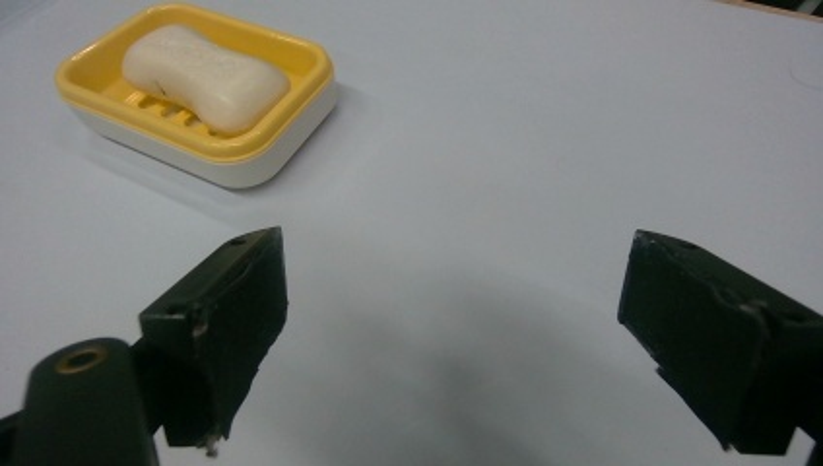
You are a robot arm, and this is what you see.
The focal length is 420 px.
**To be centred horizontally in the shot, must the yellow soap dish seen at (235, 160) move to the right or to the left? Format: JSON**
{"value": "right"}

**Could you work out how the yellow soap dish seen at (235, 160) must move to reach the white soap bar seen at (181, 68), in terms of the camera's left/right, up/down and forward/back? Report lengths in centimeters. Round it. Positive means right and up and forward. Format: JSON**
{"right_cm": -4, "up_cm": 5, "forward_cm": 2}

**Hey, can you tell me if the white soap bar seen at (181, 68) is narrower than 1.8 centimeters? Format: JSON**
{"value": false}

